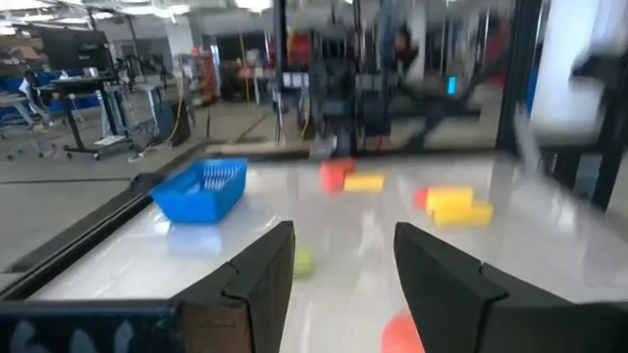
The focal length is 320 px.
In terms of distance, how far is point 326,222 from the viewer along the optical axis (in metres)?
0.406

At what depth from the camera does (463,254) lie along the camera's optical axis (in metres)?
0.079

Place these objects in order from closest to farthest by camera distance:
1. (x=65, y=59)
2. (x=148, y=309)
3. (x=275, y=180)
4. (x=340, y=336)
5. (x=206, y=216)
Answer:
(x=148, y=309) < (x=340, y=336) < (x=206, y=216) < (x=275, y=180) < (x=65, y=59)

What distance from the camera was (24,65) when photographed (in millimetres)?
3142

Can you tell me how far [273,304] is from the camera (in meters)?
0.075

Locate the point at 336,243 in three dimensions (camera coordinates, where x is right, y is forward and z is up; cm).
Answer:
(2.2, 36.5, -7.4)

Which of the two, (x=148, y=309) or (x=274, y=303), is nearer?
(x=148, y=309)

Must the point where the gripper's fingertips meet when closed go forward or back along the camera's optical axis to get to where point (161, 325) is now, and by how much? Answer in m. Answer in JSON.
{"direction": "back", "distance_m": 0.075}

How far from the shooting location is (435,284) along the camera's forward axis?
7.7 centimetres

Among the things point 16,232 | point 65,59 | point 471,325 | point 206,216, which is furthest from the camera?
point 65,59

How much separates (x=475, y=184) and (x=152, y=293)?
0.444 metres

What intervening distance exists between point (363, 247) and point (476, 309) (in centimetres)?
30.0

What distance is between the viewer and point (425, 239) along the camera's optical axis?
89 mm

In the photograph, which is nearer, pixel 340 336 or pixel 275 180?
pixel 340 336

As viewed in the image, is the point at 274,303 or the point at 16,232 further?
the point at 16,232

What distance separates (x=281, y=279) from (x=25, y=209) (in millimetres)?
2930

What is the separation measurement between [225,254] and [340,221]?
0.479 feet

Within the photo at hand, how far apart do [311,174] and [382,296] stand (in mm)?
287

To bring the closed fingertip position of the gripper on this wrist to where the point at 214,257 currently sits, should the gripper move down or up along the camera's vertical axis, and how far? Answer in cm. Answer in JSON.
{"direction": "down", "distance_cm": 6.9}

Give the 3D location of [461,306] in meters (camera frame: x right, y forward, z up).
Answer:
(0.031, 0.067, -0.027)

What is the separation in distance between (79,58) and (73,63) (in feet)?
0.289

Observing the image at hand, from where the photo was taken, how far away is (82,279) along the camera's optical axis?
13.52 inches

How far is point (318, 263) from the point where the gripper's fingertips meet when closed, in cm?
23.9

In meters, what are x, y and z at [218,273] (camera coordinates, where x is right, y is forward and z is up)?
(-0.022, 0.069, -0.021)

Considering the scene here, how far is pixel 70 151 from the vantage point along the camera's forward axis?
124.49 inches

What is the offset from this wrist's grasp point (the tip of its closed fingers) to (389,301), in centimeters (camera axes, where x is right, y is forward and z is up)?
(5.5, 17.5, -9.1)

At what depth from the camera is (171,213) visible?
43.6 centimetres
